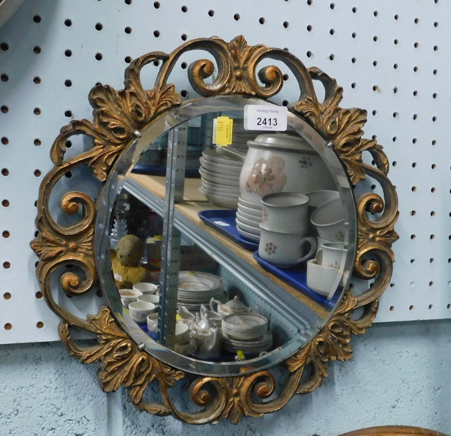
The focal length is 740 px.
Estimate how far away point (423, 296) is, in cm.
72.7
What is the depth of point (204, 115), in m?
0.60
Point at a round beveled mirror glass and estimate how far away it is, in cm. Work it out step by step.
Location: (224, 238)
Opposite edges: (186, 369), (267, 103)
Size in pixels = sqrt((267 - 186)^2 + (369 - 103)^2) = 278 px
True size ≈ 23.5 cm
Depth = focal length * true size / size in pixels = 740 * 23.5 / 278 = 62.6 cm
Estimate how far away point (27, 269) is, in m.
0.60
